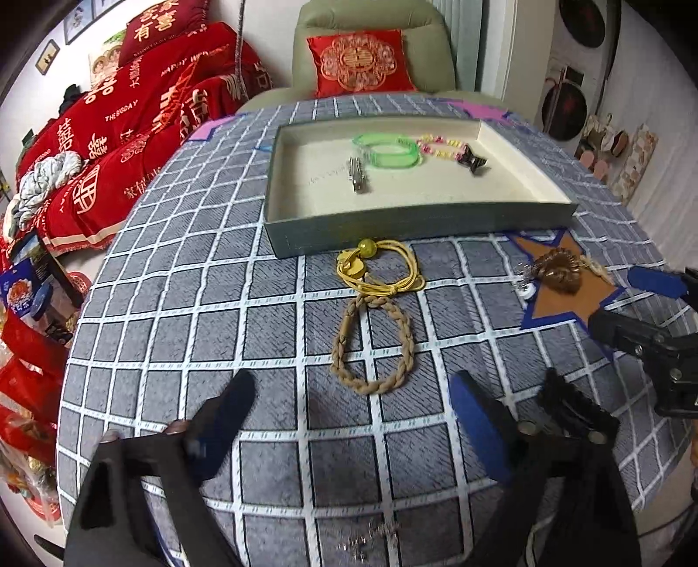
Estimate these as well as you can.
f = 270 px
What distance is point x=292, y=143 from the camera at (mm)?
302
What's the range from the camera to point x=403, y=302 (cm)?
17.1
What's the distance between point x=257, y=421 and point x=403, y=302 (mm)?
114
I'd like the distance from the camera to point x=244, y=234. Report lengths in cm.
21.4
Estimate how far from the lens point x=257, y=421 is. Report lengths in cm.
13.1
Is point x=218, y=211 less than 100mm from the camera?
no
